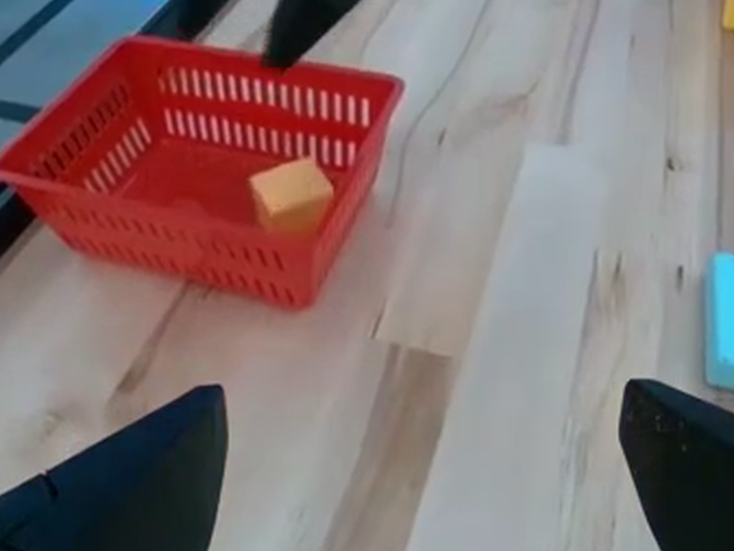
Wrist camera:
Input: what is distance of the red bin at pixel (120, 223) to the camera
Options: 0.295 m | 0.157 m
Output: 0.295 m
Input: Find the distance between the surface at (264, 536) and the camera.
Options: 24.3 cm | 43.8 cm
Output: 24.3 cm
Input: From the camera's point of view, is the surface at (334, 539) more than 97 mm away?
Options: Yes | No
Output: Yes
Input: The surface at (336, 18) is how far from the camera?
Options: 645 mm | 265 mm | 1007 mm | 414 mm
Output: 265 mm
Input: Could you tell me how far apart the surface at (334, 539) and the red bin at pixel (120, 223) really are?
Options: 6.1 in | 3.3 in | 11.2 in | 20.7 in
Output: 6.1 in
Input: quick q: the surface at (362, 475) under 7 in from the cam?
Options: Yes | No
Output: No
